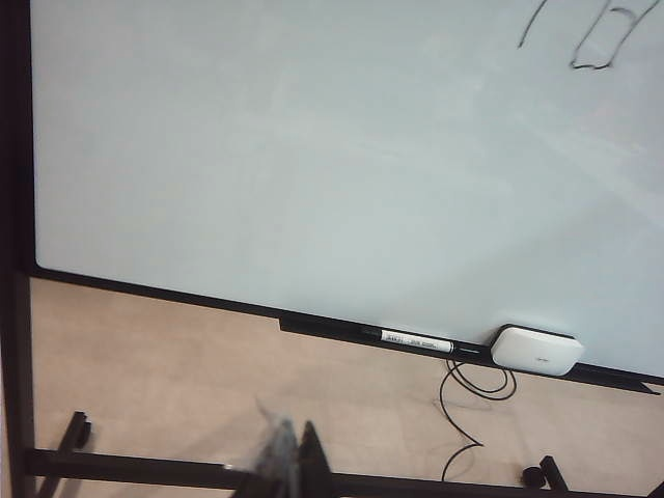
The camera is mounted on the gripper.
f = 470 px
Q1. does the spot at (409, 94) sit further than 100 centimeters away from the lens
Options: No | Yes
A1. No

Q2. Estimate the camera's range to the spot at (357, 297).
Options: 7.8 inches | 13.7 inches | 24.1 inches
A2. 24.1 inches

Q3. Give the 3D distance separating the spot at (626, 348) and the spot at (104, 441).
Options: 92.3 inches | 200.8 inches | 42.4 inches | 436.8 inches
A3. 42.4 inches

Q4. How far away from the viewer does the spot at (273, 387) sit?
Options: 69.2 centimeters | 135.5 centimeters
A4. 135.5 centimeters

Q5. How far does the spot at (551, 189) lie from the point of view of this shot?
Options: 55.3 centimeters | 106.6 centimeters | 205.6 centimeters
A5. 55.3 centimeters

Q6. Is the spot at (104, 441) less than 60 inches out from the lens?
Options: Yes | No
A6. Yes

